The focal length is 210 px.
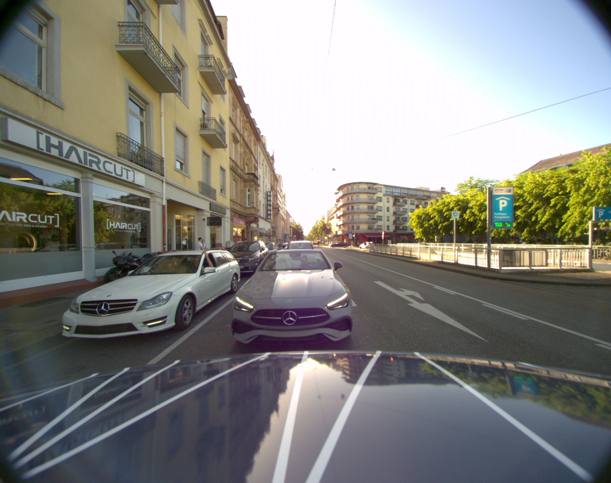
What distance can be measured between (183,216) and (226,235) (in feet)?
16.3

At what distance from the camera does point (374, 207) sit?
6248 centimetres

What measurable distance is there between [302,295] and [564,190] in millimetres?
24413

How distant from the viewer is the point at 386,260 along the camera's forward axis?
17925 mm

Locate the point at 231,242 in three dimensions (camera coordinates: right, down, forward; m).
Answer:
(-6.37, -0.13, 18.25)

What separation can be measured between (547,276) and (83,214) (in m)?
17.6

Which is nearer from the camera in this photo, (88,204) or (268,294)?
(268,294)

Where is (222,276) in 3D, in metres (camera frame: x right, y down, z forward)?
(-2.28, 0.88, 5.79)

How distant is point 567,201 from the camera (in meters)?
16.2

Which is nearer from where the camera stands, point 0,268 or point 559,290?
point 0,268

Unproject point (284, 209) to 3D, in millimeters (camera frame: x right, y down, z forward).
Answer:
(-7303, -11175, 69971)

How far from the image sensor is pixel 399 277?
31.5ft

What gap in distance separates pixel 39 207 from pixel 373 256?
897 inches

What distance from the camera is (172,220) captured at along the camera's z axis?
13.4m

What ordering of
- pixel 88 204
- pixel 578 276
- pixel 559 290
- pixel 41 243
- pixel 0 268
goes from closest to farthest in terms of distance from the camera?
1. pixel 0 268
2. pixel 88 204
3. pixel 559 290
4. pixel 578 276
5. pixel 41 243

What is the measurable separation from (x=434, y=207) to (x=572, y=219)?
52.0 feet

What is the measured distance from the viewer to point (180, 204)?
11.6 meters

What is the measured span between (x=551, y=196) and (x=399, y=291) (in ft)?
65.3

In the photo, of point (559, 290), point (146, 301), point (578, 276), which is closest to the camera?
point (146, 301)

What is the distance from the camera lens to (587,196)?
13874 mm

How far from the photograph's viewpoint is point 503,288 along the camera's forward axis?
25.4ft

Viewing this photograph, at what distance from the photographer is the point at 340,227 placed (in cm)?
7239

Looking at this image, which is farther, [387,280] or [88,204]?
[387,280]
